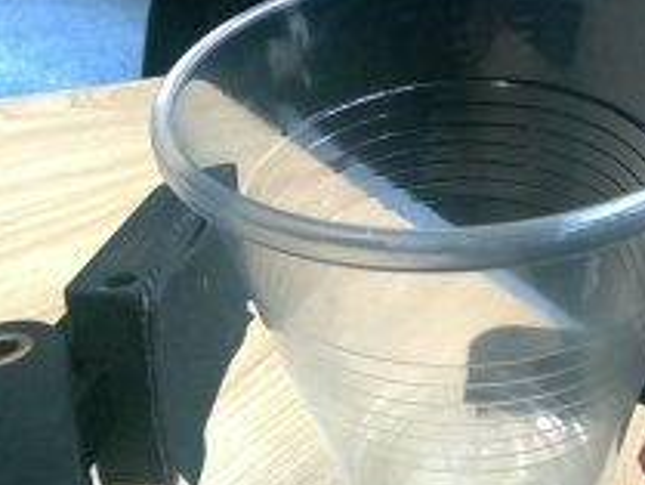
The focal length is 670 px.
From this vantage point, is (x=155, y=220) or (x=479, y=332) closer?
(x=479, y=332)

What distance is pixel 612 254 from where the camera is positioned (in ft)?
0.20

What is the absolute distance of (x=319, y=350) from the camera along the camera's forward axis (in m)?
0.08

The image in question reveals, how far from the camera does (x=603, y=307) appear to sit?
6.7 centimetres

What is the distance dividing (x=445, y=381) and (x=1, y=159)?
1.238ft

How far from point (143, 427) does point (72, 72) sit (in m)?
1.84

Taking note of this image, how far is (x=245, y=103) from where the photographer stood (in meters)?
0.10

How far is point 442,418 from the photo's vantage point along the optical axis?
0.08 m

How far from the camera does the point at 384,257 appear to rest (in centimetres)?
6.1

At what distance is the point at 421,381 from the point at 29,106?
1.412ft

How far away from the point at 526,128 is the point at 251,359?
8.84 inches

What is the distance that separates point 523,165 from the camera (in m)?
0.12

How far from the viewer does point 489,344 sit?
7.0 centimetres

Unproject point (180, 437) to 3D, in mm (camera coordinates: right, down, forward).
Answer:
(-17, 23, 83)

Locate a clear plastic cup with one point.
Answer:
(467,288)

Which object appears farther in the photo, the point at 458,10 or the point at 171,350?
the point at 458,10

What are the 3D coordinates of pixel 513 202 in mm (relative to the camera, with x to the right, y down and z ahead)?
(38, -8, 130)

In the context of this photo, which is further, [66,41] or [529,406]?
[66,41]
